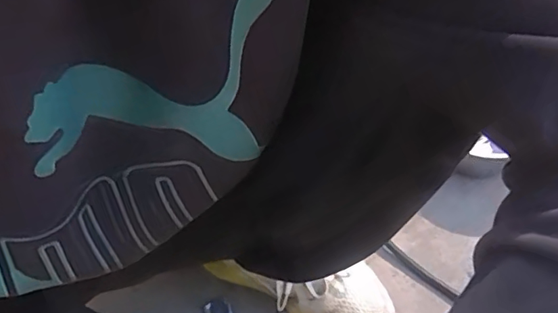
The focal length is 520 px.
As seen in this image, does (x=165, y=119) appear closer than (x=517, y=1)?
No

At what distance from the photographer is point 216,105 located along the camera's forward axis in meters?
0.244

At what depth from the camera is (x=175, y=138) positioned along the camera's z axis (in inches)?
10.04

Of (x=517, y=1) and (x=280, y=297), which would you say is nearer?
(x=517, y=1)

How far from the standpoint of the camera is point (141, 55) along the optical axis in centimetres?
22.7

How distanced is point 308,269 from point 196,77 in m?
0.275

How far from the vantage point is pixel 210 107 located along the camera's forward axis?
9.61 inches

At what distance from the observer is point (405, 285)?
63.1cm

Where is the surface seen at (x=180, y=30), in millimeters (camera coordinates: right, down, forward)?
(-40, -52, 223)

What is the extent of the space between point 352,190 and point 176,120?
118 mm

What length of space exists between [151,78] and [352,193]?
142 millimetres

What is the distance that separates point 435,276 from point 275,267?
0.251 meters

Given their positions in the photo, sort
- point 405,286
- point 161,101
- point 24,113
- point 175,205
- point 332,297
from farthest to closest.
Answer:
point 405,286, point 332,297, point 175,205, point 161,101, point 24,113

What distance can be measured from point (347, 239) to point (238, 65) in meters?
0.198

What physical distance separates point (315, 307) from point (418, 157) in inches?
13.39

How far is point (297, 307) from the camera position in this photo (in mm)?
585

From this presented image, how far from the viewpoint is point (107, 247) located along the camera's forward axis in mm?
295

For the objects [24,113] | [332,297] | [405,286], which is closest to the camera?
[24,113]

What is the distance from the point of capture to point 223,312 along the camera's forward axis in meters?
0.629

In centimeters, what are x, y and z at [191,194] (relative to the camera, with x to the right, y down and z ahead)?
(-4.5, 2.0, 27.7)

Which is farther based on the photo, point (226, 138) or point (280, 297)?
point (280, 297)

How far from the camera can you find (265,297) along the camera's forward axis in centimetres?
63.6

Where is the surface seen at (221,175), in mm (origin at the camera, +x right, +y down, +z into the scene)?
(-29, 10, 271)
